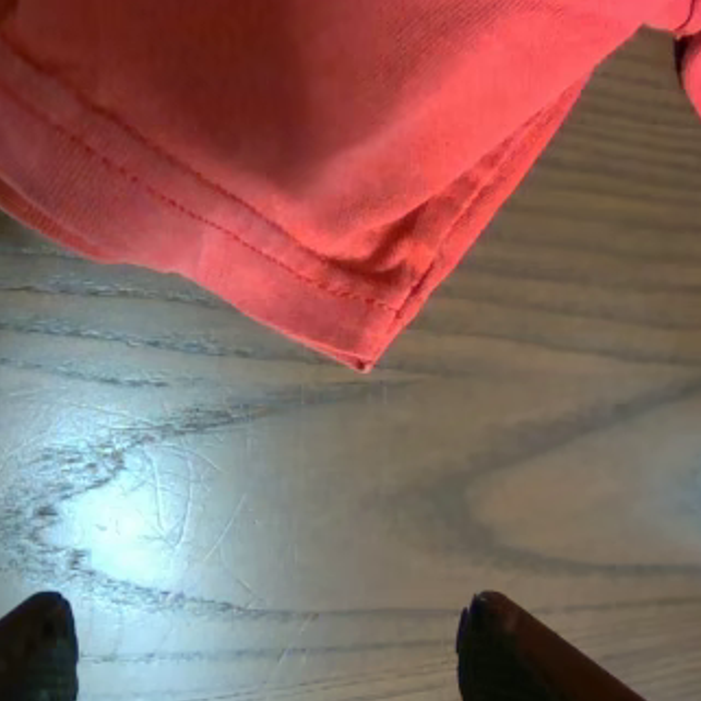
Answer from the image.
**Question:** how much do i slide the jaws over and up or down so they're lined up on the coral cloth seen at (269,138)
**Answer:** right: 0.0 centimetres; up: 5.6 centimetres

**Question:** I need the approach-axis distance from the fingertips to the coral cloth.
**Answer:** 5.6 centimetres

